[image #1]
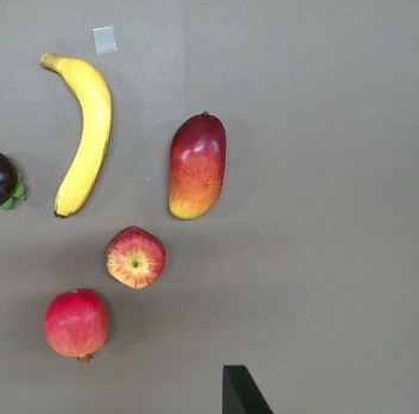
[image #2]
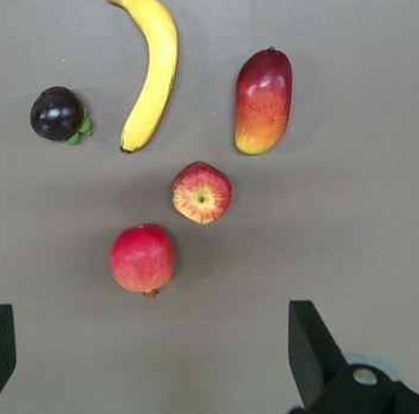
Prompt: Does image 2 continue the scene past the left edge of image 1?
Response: Yes.

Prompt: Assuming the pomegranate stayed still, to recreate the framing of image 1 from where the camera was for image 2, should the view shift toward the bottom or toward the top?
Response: Toward the top.

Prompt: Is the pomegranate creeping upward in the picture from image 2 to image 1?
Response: No.

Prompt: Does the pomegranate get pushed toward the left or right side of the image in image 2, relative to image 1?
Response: Right.

